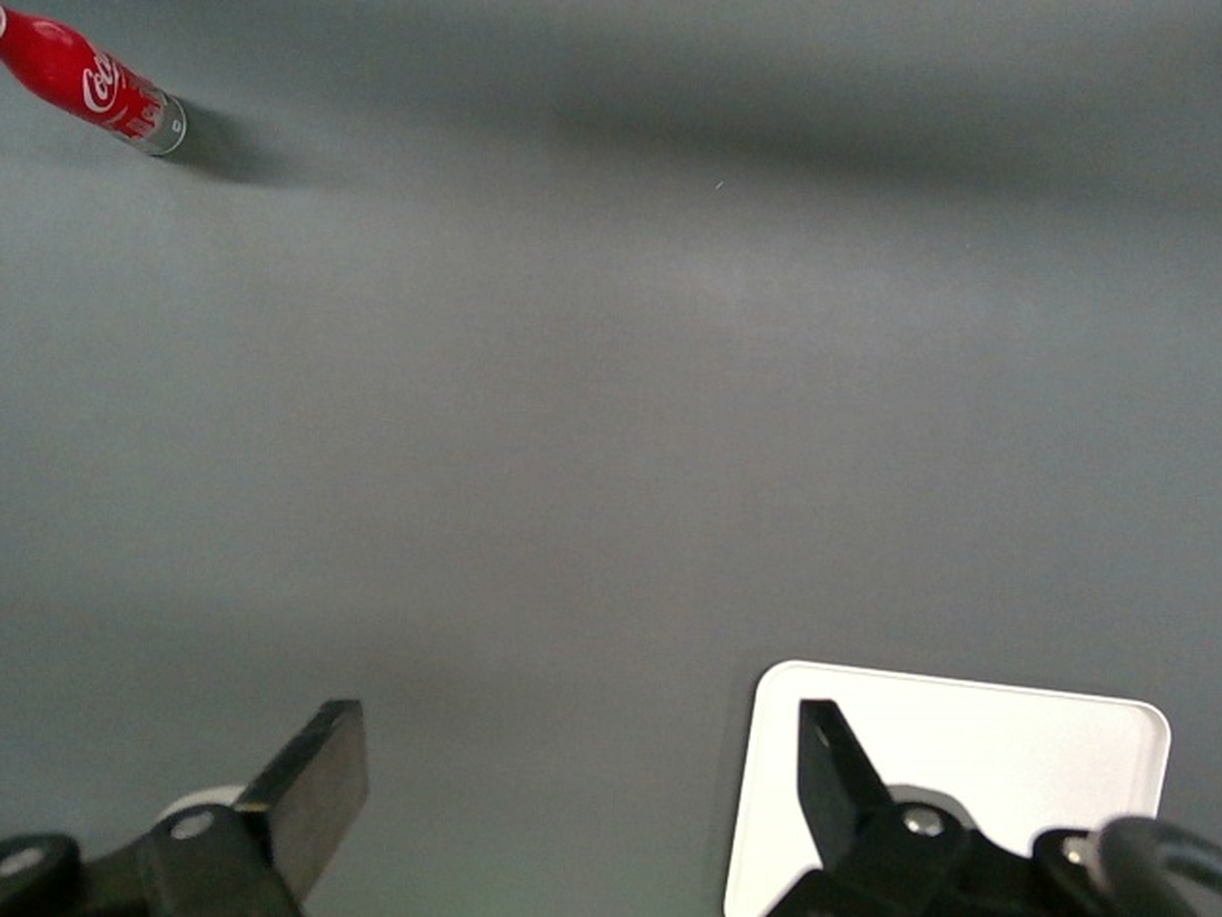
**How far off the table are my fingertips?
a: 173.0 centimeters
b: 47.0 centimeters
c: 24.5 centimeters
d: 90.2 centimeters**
b

